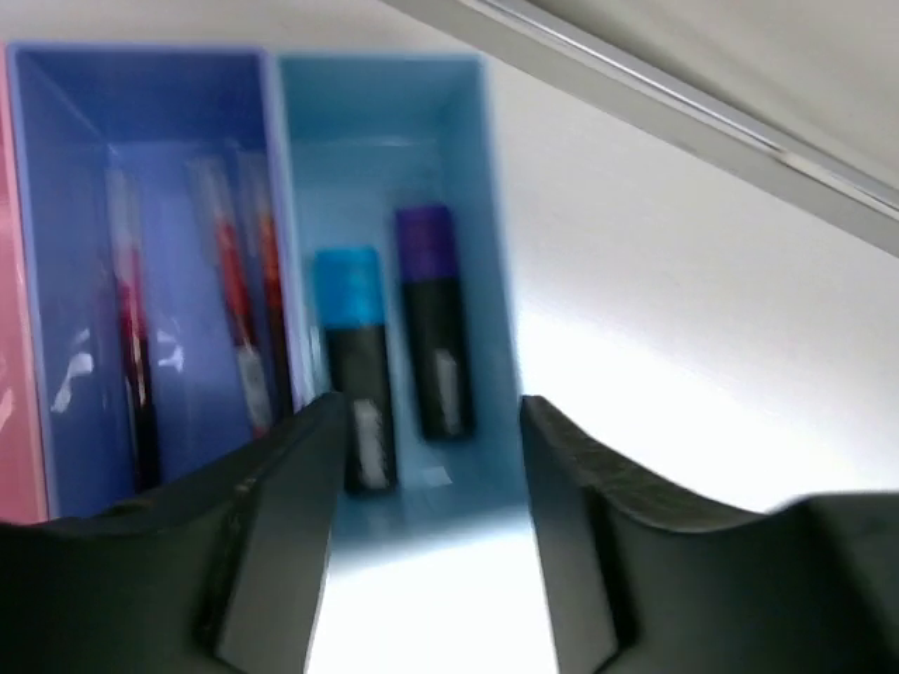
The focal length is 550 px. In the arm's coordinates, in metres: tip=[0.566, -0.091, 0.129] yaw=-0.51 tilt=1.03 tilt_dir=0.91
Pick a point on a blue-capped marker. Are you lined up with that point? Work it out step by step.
Blue-capped marker: pixel (358, 365)
Going straight down, the gripper lands at: (389, 408)
Error right in the image ≈ -0.013 m
Error up in the image ≈ 0.018 m
Image right, in the arm's axes = (cos(yaw), sin(yaw)) = (cos(-0.51), sin(-0.51)) = (0.873, -0.488)
Image up, in the arm's axes = (-sin(yaw), cos(yaw)) = (0.488, 0.873)
Move = error right × image right + error up × image up = -0.013 × (0.873, -0.488) + 0.018 × (0.488, 0.873) = (-0.003, 0.022) m
Goal = tip + move = (0.566, -0.091) + (-0.003, 0.022) = (0.563, -0.069) m
Length of the move = √((-0.003)² + 0.022²) = 0.022 m
Lined up (within 0.02 m)? 0.022 ≥ 0.02, so no
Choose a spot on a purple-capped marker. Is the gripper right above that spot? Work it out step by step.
Purple-capped marker: pixel (433, 323)
Going straight down, the gripper lands at: (389, 408)
Error right in the image ≈ 0.019 m
Error up in the image ≈ 0.036 m
Image right, in the arm's axes = (cos(yaw), sin(yaw)) = (cos(-0.51), sin(-0.51)) = (0.873, -0.488)
Image up, in the arm's axes = (-sin(yaw), cos(yaw)) = (0.488, 0.873)
Move = error right × image right + error up × image up = 0.019 × (0.873, -0.488) + 0.036 × (0.488, 0.873) = (0.034, 0.022) m
Goal = tip + move = (0.566, -0.091) + (0.034, 0.022) = (0.600, -0.069) m
Length of the move = √(0.034² + 0.022²) = 0.040 m
Lined up (within 0.02 m)? 0.040 ≥ 0.02, so no
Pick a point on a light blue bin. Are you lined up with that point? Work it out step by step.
Light blue bin: pixel (381, 106)
Going straight down, the gripper lands at: (389, 408)
Error right in the image ≈ -0.008 m
Error up in the image ≈ 0.119 m
Image right, in the arm's axes = (cos(yaw), sin(yaw)) = (cos(-0.51), sin(-0.51)) = (0.873, -0.488)
Image up, in the arm's axes = (-sin(yaw), cos(yaw)) = (0.488, 0.873)
Move = error right × image right + error up × image up = -0.008 × (0.873, -0.488) + 0.119 × (0.488, 0.873) = (0.051, 0.108) m
Goal = tip + move = (0.566, -0.091) + (0.051, 0.108) = (0.617, 0.017) m
Length of the move = √(0.051² + 0.108²) = 0.119 m
Lined up (within 0.02 m)? 0.119 ≥ 0.02, so no
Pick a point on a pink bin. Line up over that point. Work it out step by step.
Pink bin: pixel (11, 353)
Going straight down, the gripper lands at: (389, 408)
Error right in the image ≈ -0.147 m
Error up in the image ≈ 0.022 m
Image right, in the arm's axes = (cos(yaw), sin(yaw)) = (cos(-0.51), sin(-0.51)) = (0.873, -0.488)
Image up, in the arm's axes = (-sin(yaw), cos(yaw)) = (0.488, 0.873)
Move = error right × image right + error up × image up = -0.147 × (0.873, -0.488) + 0.022 × (0.488, 0.873) = (-0.118, 0.091) m
Goal = tip + move = (0.566, -0.091) + (-0.118, 0.091) = (0.448, 0.000) m
Length of the move = √((-0.118)² + 0.091²) = 0.149 m
Lined up already (within 0.02 m)? 0.149 ≥ 0.02, so no
